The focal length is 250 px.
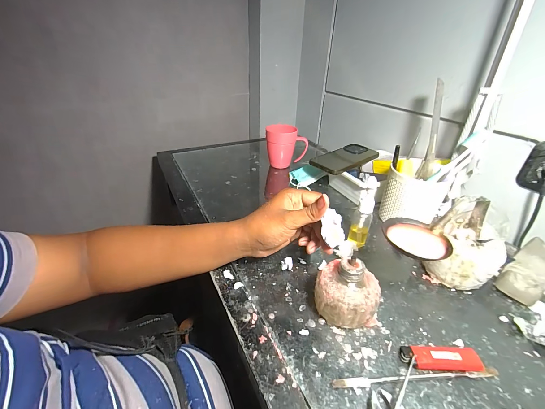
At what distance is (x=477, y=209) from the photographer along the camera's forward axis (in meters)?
0.339

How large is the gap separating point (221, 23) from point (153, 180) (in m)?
0.516

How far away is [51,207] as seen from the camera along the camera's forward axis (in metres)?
0.742

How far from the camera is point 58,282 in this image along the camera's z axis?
309 mm

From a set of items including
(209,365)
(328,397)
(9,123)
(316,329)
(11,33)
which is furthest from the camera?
(9,123)

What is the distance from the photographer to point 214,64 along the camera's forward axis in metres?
0.763

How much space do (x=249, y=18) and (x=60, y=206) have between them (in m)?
0.786

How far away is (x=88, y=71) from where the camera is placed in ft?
2.132

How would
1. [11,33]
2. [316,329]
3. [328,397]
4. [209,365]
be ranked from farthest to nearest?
[11,33], [209,365], [316,329], [328,397]

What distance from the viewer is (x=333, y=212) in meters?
0.322

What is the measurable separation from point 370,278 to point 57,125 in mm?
855

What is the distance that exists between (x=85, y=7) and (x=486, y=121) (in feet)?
2.692

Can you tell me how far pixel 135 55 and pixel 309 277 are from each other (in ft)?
2.338

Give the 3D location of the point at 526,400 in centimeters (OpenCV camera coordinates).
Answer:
(24.7, 19.0, 24.5)

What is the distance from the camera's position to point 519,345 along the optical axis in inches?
11.38

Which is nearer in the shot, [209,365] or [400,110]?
[209,365]

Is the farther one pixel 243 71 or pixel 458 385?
pixel 243 71

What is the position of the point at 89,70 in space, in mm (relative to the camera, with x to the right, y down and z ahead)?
(-471, -345, 650)

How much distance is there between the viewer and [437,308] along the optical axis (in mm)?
330

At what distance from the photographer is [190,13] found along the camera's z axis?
2.179ft

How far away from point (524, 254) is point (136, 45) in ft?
3.037

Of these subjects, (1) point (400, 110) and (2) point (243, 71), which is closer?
(1) point (400, 110)

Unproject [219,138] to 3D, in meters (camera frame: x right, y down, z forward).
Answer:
(-0.182, -0.227, 0.871)
